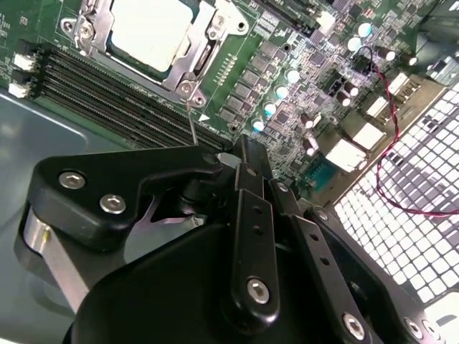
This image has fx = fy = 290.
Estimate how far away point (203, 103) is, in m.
0.204
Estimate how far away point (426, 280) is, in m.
0.126
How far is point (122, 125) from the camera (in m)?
0.213
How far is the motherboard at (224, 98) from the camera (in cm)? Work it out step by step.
Actual size ≈ 26.8 cm
Endpoints: (20, 98), (409, 98)
Size in pixels = 409 - 20 = 389 px
Distance from the camera = focal length · actual size / size in pixels = 290 · 26.8 / 389 = 20.0 cm
